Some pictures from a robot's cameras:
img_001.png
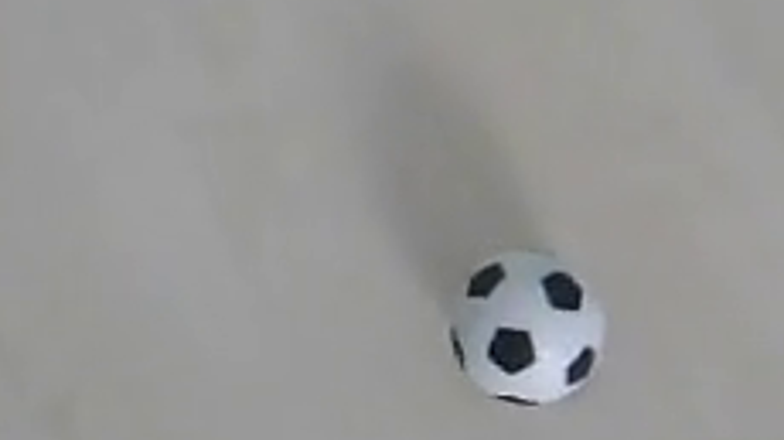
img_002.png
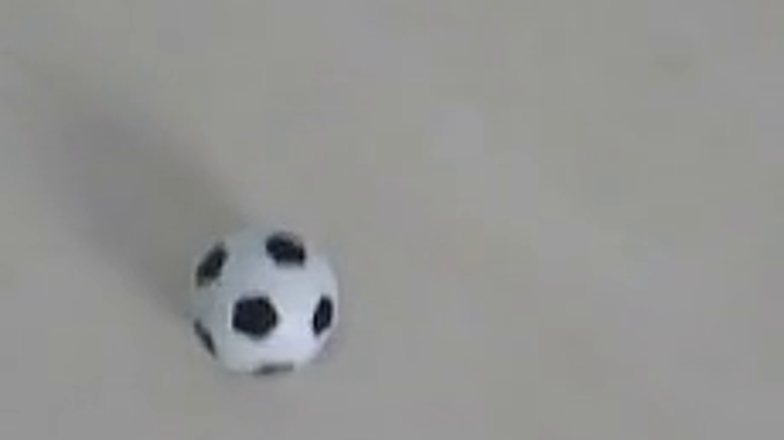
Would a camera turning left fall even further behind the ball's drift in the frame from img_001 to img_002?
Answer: No.
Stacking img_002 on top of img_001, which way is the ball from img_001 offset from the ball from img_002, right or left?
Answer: Right.
